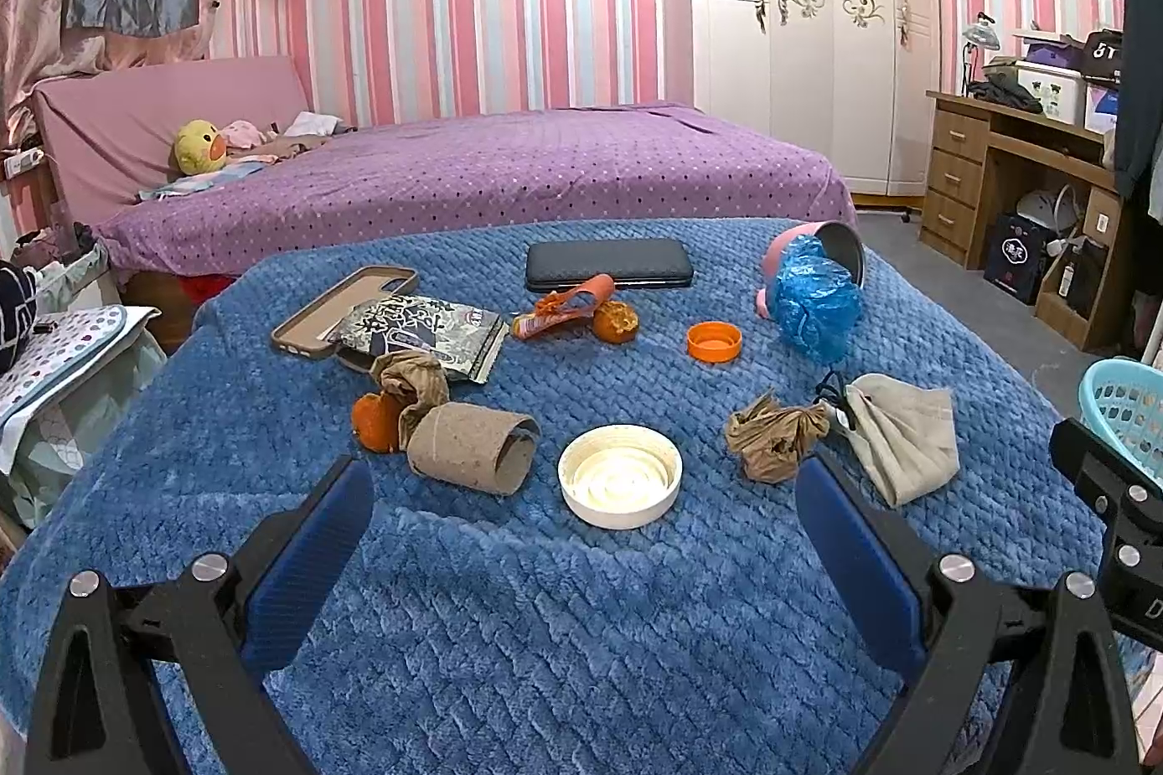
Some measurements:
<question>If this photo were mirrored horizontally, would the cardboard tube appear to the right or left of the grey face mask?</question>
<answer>right</answer>
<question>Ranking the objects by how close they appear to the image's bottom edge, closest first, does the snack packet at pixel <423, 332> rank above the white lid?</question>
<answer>no</answer>
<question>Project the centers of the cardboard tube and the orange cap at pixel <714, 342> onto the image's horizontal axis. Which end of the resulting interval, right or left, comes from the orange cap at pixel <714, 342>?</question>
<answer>right</answer>
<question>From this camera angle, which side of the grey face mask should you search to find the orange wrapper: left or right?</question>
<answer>left</answer>
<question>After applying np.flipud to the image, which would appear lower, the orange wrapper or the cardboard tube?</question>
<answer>the orange wrapper</answer>
